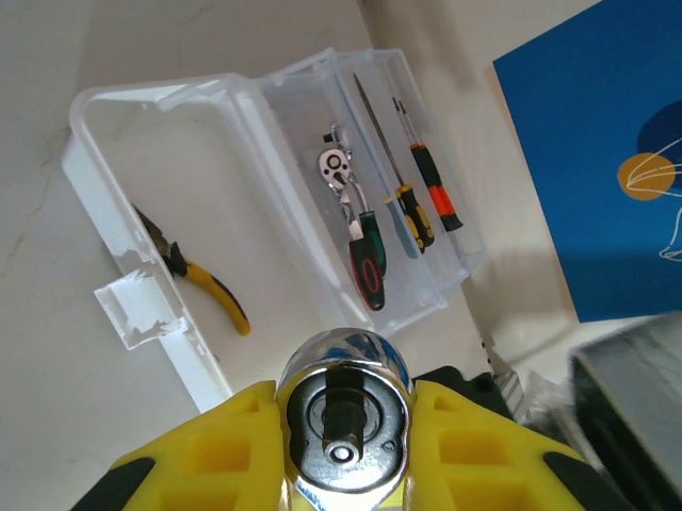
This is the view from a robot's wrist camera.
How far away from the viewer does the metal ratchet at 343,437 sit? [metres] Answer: approx. 0.074m
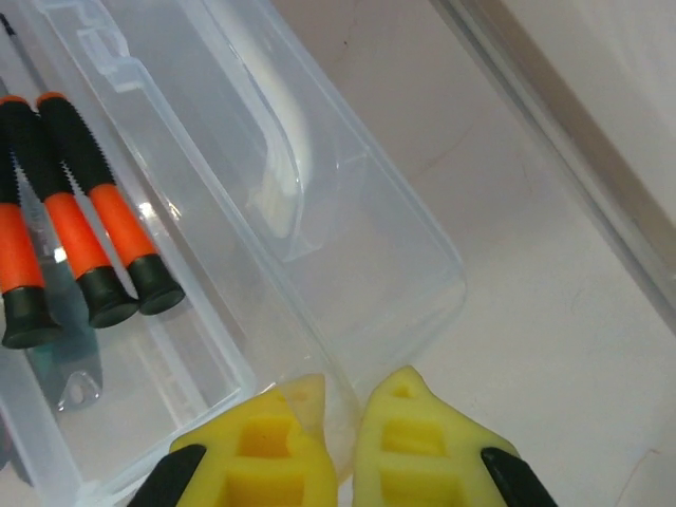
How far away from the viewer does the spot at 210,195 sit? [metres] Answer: approx. 0.295m
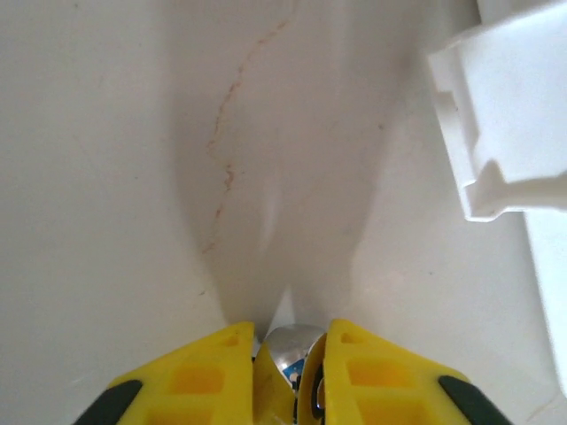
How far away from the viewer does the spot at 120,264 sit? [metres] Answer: approx. 0.083m
